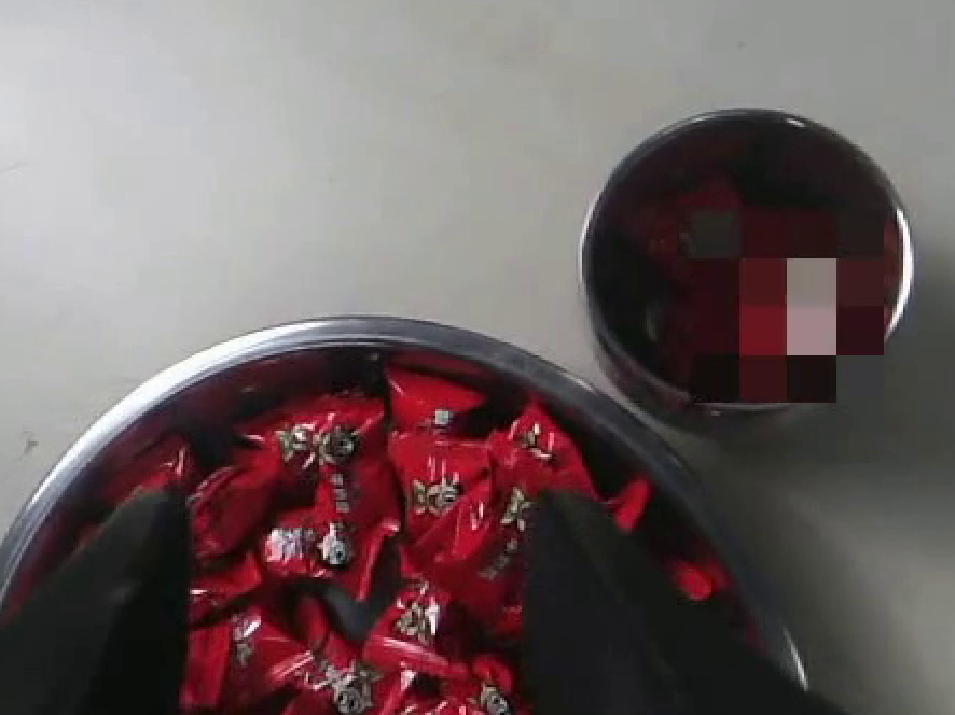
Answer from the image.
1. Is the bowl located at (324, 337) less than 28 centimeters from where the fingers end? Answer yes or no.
yes
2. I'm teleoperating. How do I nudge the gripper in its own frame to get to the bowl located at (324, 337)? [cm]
0.8 centimeters to the left, then 4.5 centimeters down, then 16.9 centimeters forward
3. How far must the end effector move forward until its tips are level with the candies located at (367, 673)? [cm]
13.5 centimeters
